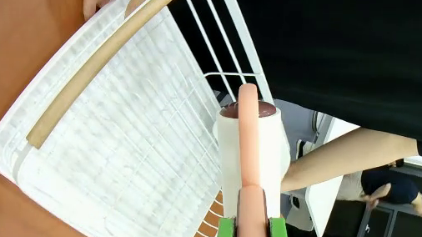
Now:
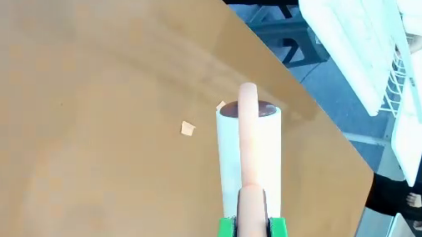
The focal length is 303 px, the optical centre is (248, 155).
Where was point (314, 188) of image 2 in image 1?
hidden
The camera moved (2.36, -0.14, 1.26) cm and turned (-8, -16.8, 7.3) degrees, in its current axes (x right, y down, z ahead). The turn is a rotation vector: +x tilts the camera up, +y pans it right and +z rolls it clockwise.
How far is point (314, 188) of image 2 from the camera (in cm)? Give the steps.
Same point in image 1: hidden, so can't triangulate
Depth by eye ≈ 80.1 cm
